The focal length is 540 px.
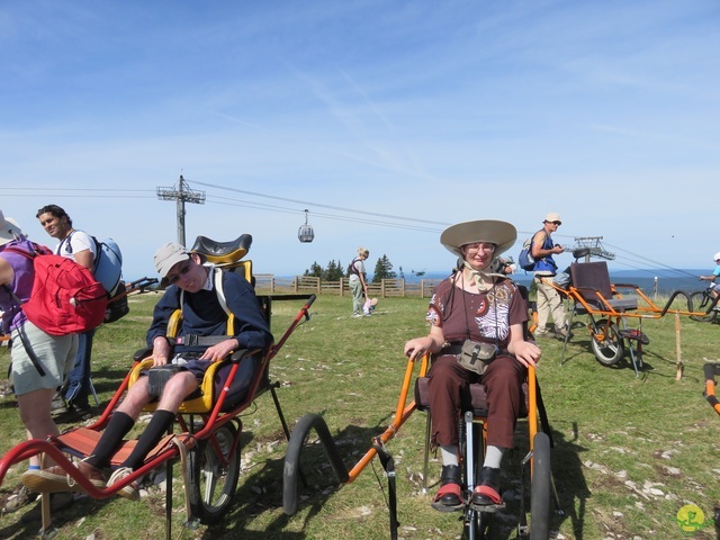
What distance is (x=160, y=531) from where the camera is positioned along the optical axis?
385 cm

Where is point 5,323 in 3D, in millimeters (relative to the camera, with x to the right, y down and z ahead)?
(-2596, 391, 3949)

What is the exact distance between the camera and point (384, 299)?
35.7 m

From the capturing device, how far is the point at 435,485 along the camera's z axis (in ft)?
14.4

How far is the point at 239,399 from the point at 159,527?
1157 mm

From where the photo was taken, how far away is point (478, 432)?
3.54m

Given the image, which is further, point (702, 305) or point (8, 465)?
point (702, 305)

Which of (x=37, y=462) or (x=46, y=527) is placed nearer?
(x=46, y=527)

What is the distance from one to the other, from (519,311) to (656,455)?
2.36 meters

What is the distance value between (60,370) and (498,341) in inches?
127

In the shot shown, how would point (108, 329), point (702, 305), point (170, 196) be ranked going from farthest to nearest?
point (170, 196) > point (702, 305) > point (108, 329)

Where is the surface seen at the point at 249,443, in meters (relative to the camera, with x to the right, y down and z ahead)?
(-1.08, 1.70, 5.29)

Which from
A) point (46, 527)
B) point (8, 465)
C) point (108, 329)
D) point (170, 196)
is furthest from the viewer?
point (170, 196)

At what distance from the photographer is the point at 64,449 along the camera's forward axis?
3.05 meters

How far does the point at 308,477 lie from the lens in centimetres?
459

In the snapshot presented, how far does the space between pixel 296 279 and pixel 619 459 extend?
39.3m

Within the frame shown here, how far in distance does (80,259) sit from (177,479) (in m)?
2.13

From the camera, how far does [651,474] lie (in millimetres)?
4496

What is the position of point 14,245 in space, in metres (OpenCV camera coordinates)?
(-2.51, -0.18, 3.92)

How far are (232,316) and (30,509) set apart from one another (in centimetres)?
214

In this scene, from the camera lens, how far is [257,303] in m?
4.14

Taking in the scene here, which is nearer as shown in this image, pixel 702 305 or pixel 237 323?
pixel 237 323

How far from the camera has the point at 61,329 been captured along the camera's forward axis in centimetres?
389
